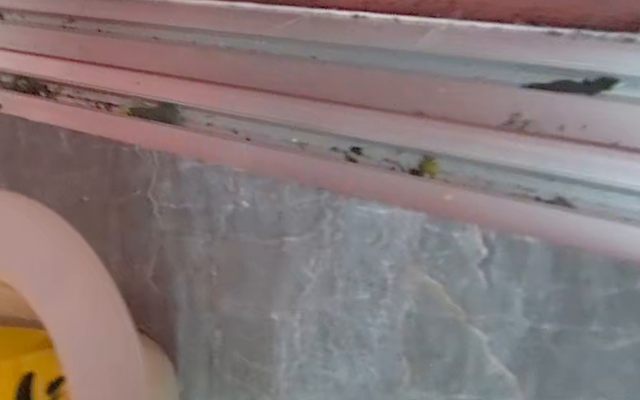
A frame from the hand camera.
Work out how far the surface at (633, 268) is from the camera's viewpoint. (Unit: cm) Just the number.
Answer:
17.5
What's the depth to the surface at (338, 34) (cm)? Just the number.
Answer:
21.3
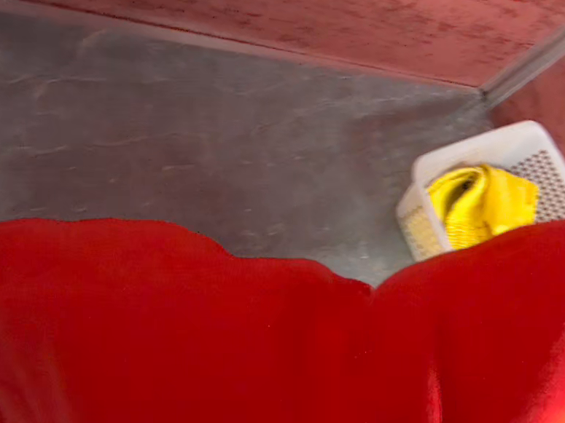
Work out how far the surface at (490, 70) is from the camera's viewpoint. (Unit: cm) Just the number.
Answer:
88.3
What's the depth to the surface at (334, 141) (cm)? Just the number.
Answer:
69.7
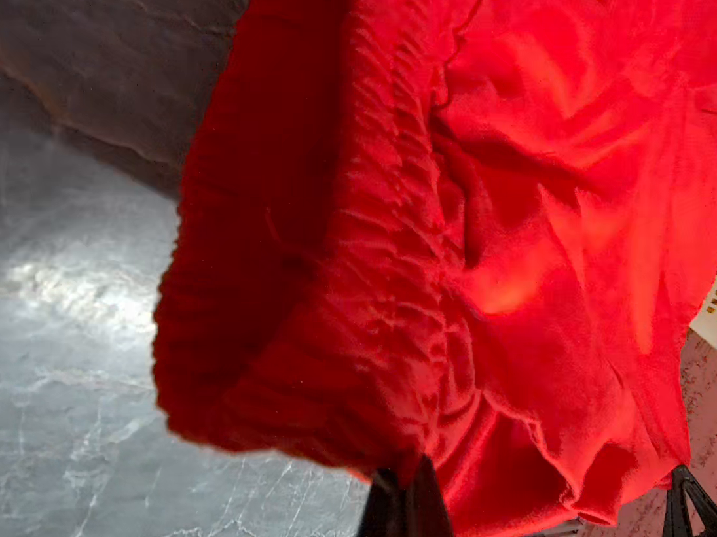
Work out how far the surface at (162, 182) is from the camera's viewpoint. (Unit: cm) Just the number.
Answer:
12.4
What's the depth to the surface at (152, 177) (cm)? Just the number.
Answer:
12.2
